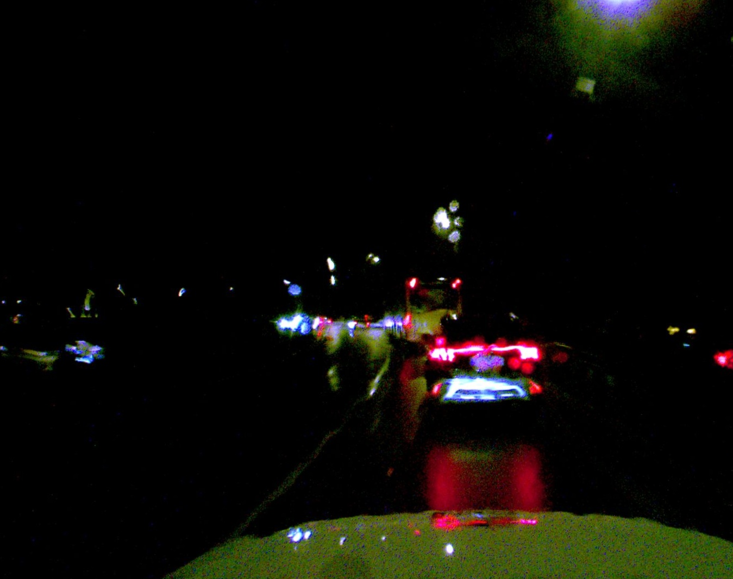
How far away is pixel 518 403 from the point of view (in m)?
6.70

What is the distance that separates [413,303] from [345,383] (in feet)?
33.5

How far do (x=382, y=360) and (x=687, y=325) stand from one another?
10.8 meters

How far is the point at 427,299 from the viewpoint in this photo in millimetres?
22022

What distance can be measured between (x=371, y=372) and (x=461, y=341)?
25.7 feet

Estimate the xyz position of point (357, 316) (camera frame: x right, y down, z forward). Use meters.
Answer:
(-0.83, 2.96, 58.96)

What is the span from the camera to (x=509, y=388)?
264 inches

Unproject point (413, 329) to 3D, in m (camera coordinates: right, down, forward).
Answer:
(1.97, 1.64, 22.00)

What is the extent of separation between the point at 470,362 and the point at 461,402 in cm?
54

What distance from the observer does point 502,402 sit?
21.9 ft

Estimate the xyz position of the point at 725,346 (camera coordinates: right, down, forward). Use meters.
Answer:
(6.12, 0.96, 8.07)

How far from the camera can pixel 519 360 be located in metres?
6.72

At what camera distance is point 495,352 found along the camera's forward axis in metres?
6.83

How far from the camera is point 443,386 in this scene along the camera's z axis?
6873 millimetres

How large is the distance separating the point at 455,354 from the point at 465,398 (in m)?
0.58

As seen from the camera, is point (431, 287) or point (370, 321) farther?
point (370, 321)

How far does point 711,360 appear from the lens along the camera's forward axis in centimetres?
840

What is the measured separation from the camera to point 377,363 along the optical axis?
17467 millimetres

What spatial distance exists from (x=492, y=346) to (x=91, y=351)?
11705mm
